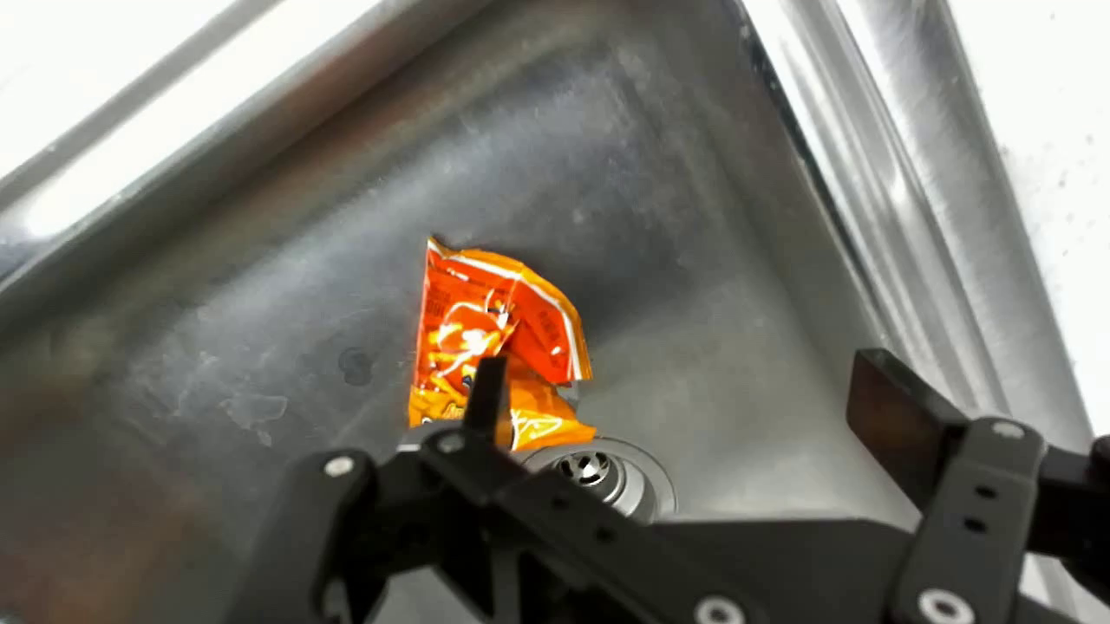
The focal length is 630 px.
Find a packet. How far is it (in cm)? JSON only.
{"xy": [495, 310], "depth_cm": 31.9}
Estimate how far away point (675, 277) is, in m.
0.35
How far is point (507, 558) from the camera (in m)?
0.09
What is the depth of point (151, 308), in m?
0.34
